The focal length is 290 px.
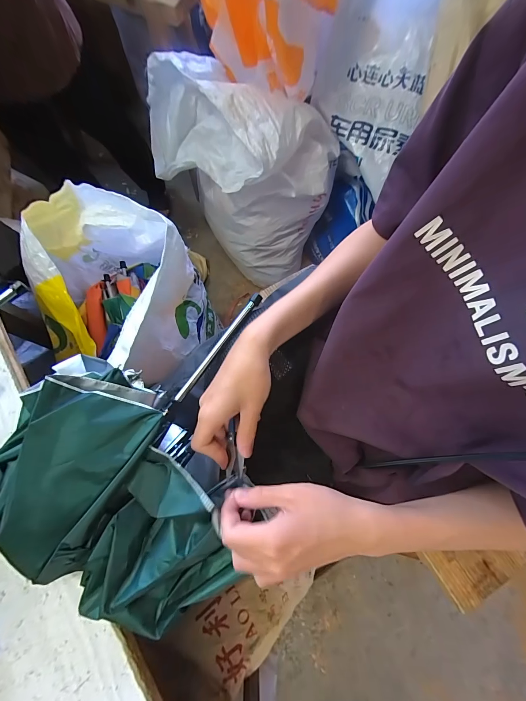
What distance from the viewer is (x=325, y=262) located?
331mm

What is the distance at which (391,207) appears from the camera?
11.81 inches

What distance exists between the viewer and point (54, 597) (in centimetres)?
31.0

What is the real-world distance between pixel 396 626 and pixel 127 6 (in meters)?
2.06

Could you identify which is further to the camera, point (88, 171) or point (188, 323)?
point (88, 171)

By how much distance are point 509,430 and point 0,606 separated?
0.53m

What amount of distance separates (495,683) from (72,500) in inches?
55.79

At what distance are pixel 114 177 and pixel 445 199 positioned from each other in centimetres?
150.4

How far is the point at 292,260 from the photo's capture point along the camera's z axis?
3.740ft

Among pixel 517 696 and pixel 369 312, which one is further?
pixel 517 696

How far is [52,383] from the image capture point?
10.04 inches

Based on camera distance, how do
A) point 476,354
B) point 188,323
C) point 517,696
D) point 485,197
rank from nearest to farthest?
point 485,197
point 476,354
point 188,323
point 517,696

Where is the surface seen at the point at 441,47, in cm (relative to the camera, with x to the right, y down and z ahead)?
(42.3, -72.1, 69.5)

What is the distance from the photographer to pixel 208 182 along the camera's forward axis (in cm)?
99.2

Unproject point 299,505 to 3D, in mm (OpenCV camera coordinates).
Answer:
(32, 135, 255)

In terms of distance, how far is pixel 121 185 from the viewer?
1.35 metres

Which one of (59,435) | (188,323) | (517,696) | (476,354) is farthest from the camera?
(517,696)

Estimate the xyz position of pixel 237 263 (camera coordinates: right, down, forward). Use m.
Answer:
(-0.099, -0.347, 1.160)

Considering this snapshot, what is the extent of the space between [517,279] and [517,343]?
4.4 centimetres

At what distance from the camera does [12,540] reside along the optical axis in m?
0.27

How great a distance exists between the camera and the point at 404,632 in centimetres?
93.7

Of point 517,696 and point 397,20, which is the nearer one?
point 397,20

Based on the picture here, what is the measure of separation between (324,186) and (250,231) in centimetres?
27.9
